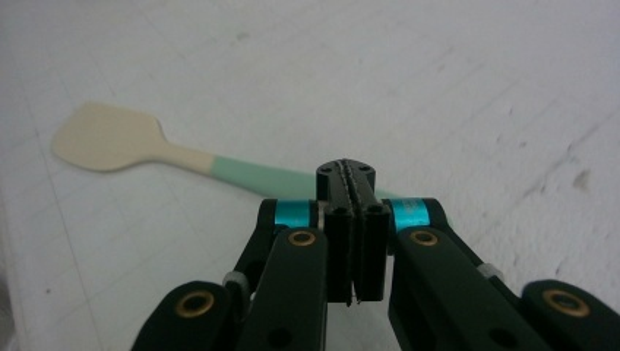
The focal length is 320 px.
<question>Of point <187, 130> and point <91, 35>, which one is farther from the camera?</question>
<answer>point <91, 35></answer>
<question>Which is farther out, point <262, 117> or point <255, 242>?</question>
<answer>point <262, 117></answer>
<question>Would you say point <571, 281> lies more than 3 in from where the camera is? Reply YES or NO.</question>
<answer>YES</answer>
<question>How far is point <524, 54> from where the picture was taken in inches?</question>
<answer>6.6</answer>
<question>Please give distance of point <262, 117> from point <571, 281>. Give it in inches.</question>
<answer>5.7</answer>
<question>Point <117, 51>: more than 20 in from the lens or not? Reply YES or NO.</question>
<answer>NO</answer>
